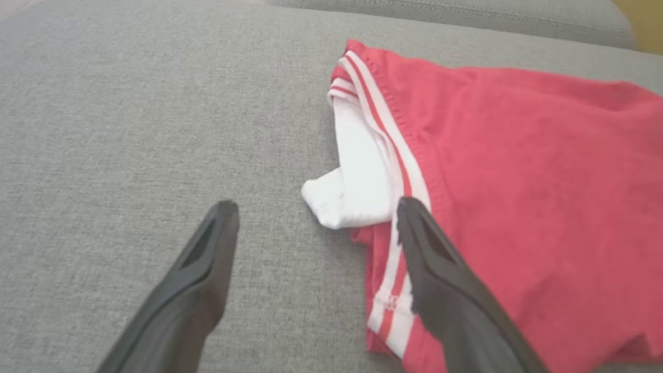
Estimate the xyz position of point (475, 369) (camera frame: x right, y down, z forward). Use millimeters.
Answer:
(24, 31, 69)

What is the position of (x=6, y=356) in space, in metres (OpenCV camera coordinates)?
(-0.115, 0.060, 0.134)

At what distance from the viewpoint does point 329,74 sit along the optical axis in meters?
0.277

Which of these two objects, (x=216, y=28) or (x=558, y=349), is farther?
(x=216, y=28)

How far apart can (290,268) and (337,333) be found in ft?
0.107

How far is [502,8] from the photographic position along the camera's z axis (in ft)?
1.823

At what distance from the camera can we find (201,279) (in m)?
0.079

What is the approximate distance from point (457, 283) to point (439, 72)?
169mm

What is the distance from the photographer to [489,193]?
6.70 inches

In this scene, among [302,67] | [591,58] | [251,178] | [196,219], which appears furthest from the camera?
[591,58]

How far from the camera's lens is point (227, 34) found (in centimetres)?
31.0

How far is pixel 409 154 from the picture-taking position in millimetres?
185

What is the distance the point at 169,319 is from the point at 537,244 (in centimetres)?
13.9

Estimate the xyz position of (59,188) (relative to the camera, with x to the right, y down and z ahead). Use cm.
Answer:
(-12.9, 0.1, 18.3)

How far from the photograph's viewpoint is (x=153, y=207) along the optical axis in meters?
0.181

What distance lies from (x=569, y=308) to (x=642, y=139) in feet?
0.346

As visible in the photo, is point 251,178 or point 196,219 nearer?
point 196,219

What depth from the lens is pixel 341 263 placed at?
0.174 meters

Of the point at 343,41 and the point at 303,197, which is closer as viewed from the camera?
the point at 303,197

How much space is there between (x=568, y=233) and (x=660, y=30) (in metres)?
0.663

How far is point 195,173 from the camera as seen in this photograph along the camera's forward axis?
0.650ft

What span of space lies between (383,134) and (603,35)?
0.568 meters

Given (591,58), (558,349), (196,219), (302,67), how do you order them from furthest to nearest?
1. (591,58)
2. (302,67)
3. (196,219)
4. (558,349)
